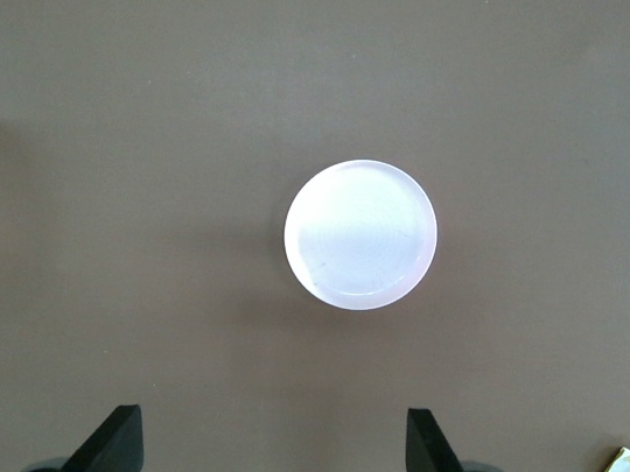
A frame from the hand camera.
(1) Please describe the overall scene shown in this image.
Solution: A round white object, resembling a plate or lid, rests on a plain greyish-brown surface. Two dark gripper fingers extend into view from the bottom edge, and a small part of another item is visible in the lower right corner.
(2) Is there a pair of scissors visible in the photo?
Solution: No, there is not.
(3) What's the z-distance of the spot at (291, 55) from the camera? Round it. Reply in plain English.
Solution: Looks like 21 inches.
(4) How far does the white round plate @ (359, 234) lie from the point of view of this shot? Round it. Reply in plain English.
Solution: About 22 inches.
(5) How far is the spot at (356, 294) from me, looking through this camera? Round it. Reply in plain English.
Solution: 22 inches from the camera.
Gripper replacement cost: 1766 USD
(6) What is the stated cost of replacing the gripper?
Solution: 1766 USD
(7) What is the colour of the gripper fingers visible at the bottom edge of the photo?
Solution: The gripper fingers are black.
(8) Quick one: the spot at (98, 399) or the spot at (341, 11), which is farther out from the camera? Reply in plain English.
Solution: The spot at (98, 399) sits farther back.
